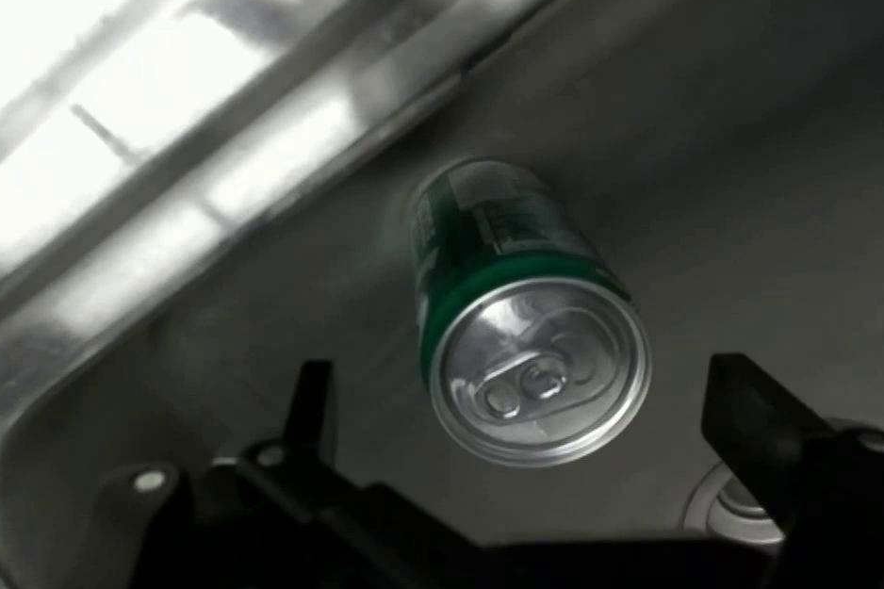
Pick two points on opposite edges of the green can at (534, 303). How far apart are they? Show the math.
Physical size ≈ 4.9 cm
Opposite edges: (419, 355), (609, 270)
Apparent size = √((609 − 419)² + (355 − 270)²) = 208 px
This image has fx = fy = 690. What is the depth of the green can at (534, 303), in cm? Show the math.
Distance from the camera = focal length × physical size ÷ apparent size = 690 × 4.9 ÷ 208 = 16.3 cm
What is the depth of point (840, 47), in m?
0.229
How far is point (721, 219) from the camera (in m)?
0.255
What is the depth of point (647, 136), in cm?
24.1
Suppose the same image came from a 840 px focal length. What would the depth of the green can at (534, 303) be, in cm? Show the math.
Distance from the camera = focal length × physical size ÷ apparent size = 840 × 4.9 ÷ 208 = 19.8 cm
